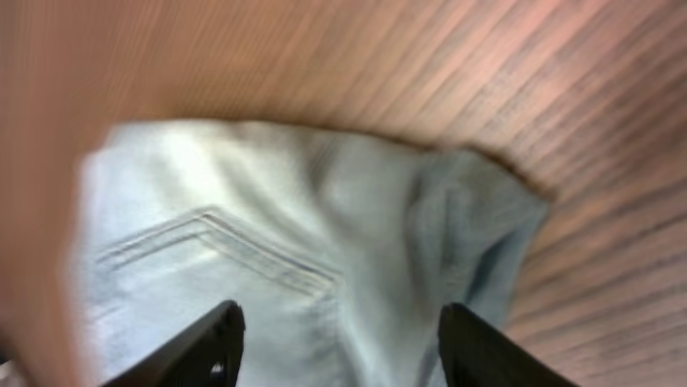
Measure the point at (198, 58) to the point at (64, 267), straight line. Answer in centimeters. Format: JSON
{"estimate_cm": 30.7}
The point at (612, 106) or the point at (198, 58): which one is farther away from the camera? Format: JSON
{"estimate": "point at (198, 58)"}
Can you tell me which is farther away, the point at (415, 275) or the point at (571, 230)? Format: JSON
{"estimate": "point at (415, 275)"}
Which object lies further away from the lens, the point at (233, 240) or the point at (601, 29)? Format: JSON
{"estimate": "point at (233, 240)"}
